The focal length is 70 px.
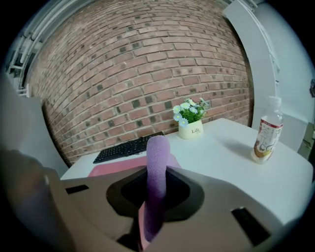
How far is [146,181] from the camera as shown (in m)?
0.086

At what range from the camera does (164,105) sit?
1.389 feet

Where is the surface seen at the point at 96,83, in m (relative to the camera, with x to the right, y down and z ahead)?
(-0.372, -0.272, 0.336)

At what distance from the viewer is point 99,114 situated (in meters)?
0.401

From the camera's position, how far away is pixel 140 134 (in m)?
0.468

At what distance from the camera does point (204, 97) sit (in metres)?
0.427

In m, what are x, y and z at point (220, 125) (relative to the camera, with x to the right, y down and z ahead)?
(0.366, -0.013, 0.352)

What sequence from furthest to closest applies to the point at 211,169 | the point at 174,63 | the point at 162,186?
1. the point at 174,63
2. the point at 211,169
3. the point at 162,186

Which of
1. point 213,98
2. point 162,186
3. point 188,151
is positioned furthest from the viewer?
point 213,98

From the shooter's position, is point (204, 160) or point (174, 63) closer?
point (204, 160)

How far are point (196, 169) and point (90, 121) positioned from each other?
63.6 cm

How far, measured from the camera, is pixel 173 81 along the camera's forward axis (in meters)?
0.383

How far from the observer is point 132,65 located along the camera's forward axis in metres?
0.331

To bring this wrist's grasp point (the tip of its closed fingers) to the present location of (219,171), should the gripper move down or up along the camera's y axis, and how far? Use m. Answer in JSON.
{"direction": "down", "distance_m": 0.066}

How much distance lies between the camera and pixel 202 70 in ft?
1.204

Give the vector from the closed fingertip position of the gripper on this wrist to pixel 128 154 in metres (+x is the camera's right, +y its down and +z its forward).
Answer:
(-0.135, 0.076, 0.232)

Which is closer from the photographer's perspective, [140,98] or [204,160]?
[204,160]

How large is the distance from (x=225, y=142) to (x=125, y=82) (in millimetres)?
569

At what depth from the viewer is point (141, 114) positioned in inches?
16.87

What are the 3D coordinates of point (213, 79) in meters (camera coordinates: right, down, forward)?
(0.390, -0.338, 0.390)

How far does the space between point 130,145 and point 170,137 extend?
227 millimetres

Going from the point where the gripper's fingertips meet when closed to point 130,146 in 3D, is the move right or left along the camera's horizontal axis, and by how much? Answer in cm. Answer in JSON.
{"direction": "left", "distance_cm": 14.1}

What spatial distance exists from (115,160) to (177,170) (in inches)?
13.87

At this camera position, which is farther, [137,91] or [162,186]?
[137,91]

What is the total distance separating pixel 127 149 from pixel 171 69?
509 millimetres

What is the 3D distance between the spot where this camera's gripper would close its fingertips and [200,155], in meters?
0.207

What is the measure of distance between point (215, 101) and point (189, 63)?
314mm
